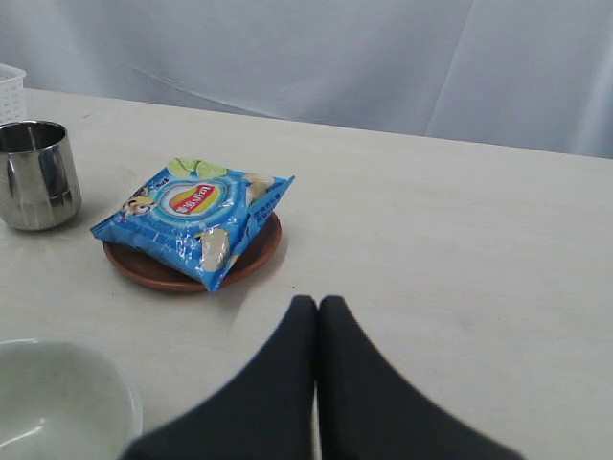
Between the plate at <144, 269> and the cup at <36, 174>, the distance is 128 mm.
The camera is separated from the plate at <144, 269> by 391 mm.
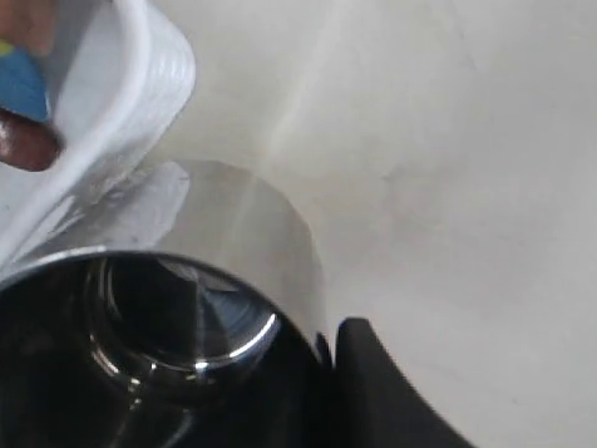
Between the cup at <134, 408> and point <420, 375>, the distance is 95 mm.
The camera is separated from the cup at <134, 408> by 135 mm.
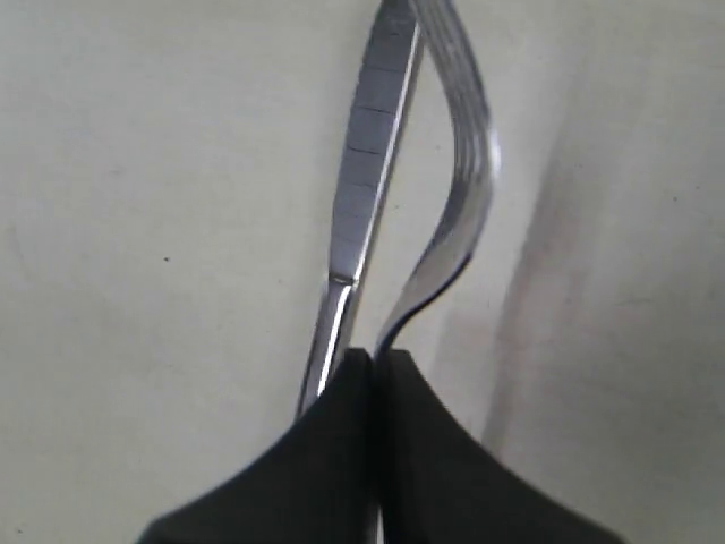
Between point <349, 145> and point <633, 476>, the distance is 123 mm.
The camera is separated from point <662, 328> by 143 mm.
